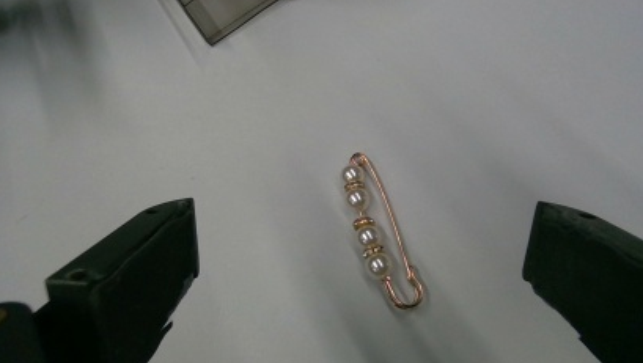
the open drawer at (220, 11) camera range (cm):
24.3
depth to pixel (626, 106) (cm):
15.4
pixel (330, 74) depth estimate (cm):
20.1
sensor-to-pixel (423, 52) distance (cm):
19.3
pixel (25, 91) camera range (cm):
25.6
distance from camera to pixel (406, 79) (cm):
18.7
